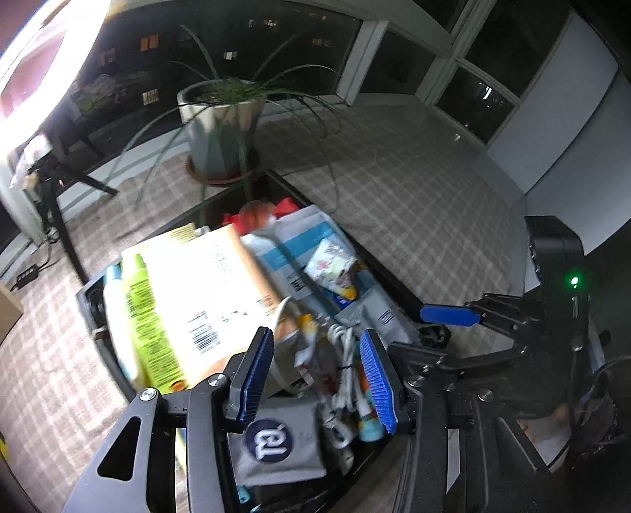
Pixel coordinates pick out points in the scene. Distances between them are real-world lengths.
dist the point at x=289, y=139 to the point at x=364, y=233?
My estimate is 26.5 cm.
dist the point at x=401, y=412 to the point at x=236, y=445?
My estimate is 13.2 cm.
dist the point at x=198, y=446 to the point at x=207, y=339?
My estimate is 10.4 cm.
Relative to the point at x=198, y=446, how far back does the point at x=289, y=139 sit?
by 41.4 cm
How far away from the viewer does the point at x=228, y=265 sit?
Looks like 16.9 cm.
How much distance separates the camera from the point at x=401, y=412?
It's about 6.1 cm away.
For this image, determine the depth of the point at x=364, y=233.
Roughly 37.5 cm.
